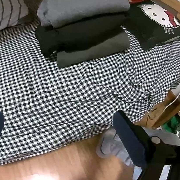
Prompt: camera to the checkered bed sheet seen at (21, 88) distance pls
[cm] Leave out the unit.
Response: 41.1

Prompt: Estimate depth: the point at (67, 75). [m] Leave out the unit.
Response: 0.446

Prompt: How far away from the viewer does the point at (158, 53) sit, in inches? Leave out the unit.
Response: 20.3

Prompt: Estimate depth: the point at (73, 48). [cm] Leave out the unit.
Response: 41.7

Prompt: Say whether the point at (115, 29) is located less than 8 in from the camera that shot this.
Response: no

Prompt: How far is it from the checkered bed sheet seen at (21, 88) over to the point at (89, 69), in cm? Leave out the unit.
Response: 23.9

